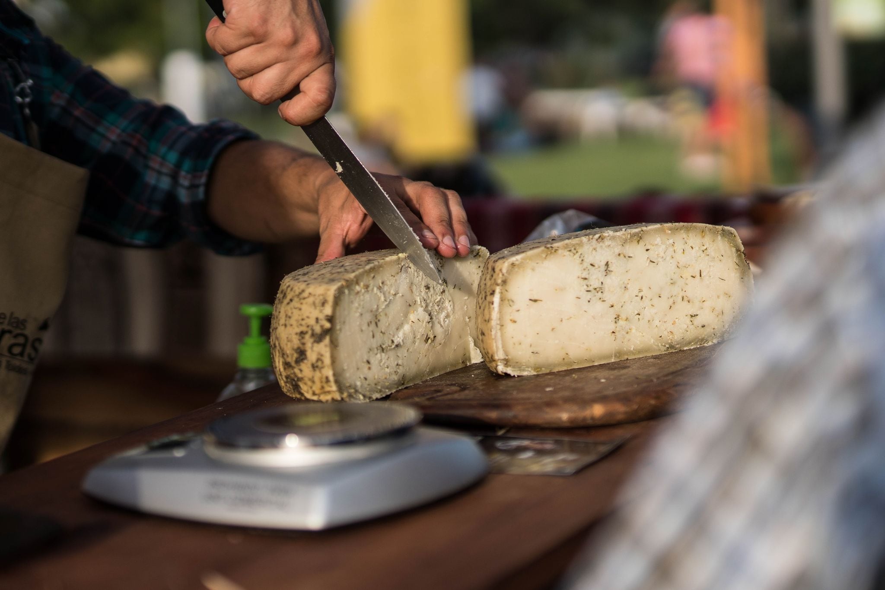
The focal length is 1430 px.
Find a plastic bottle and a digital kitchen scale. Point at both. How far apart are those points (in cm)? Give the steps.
Plastic bottle: at (251, 355), depth ≈ 116.4 cm
Digital kitchen scale: at (295, 469), depth ≈ 80.1 cm
Offset across the image ≈ 8.8 cm
Depth offset = 116.4 - 80.1 = 36.3 cm
Total distance = sqrt(offset across the image^2 + depth offset^2) = sqrt(8.8^2 + 36.3^2) = 37.4 cm
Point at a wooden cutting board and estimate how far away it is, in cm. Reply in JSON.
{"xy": [561, 393], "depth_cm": 101.7}
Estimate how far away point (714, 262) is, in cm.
120.2
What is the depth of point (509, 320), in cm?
111.6
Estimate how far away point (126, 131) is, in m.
1.348
